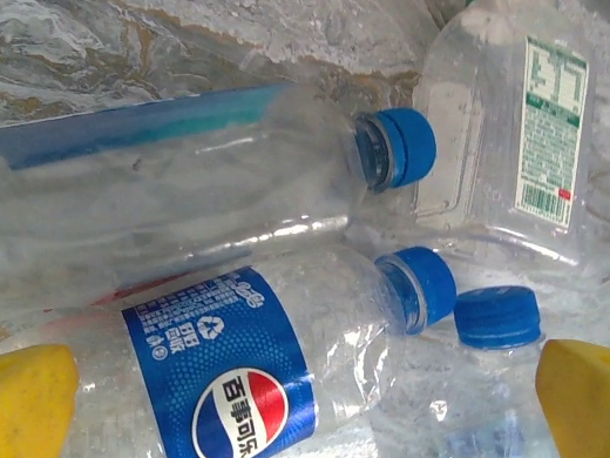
Increasing the gripper's distance from the blue-capped bottle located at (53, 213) requires a lateral move to the right.
In this shot, the vertical image direction of the green-and-white label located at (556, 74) with respect to the blue-capped bottle is up.
Looking at the gripper, you'd find the green-and-white label off to the right in this shot.
